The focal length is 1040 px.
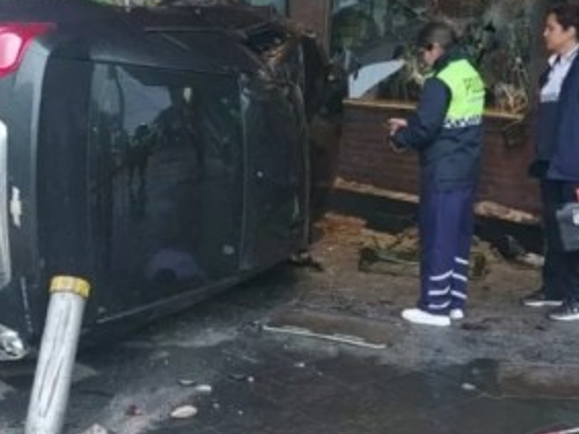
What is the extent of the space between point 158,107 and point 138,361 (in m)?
1.36

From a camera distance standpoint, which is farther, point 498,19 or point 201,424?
point 498,19

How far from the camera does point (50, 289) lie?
4.27 meters

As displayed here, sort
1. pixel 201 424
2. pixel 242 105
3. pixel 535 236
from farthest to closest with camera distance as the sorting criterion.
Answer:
pixel 535 236 → pixel 242 105 → pixel 201 424

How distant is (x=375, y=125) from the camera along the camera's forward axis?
913cm

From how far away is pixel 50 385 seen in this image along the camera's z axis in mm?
3879

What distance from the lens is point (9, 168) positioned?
4.24 metres

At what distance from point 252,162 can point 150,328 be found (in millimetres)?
1119

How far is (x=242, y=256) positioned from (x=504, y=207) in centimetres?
297

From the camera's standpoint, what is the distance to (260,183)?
586cm

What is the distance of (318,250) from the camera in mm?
8057

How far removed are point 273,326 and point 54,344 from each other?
7.52 feet

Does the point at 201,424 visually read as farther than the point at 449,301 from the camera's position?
No

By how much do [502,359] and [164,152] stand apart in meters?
2.09

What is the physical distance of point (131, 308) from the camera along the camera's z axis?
4976 millimetres

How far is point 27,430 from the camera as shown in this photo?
154 inches

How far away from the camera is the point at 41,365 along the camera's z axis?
12.7 ft

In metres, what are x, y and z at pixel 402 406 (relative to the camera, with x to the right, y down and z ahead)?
(0.52, 0.88, 4.81)

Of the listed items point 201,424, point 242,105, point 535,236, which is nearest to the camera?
point 201,424

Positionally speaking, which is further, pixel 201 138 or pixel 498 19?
pixel 498 19

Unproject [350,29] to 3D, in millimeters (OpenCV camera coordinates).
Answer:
(553, -1691, 9428)

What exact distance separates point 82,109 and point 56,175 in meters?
0.31

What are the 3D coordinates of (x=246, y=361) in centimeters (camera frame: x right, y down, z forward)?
(-22, 75, 541)
